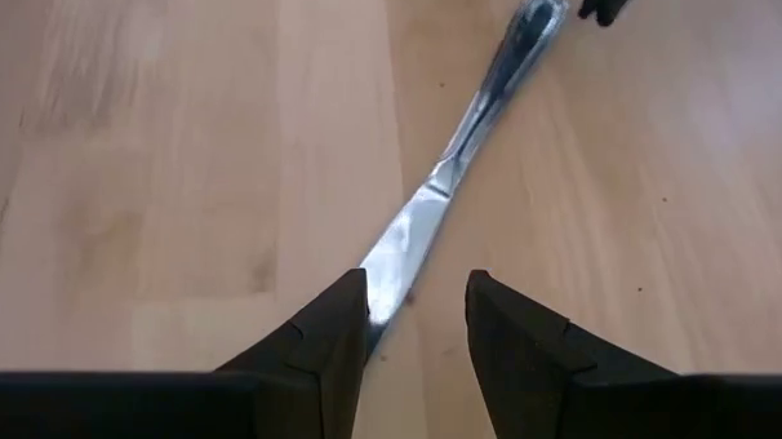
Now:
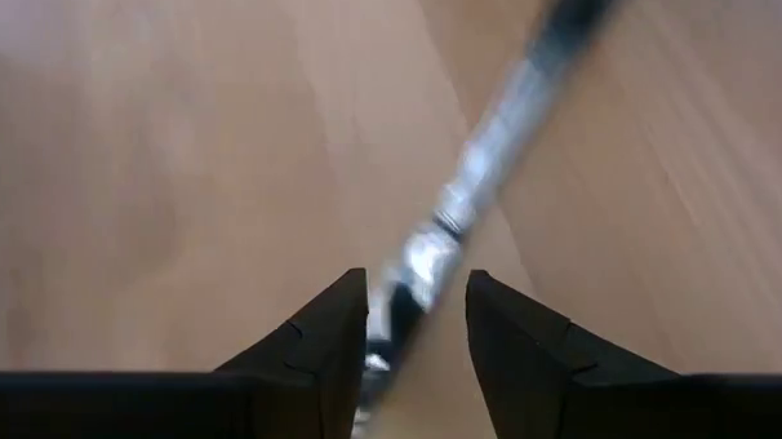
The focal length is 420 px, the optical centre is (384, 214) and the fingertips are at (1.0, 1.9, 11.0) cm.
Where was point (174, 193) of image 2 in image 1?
[136, 94]
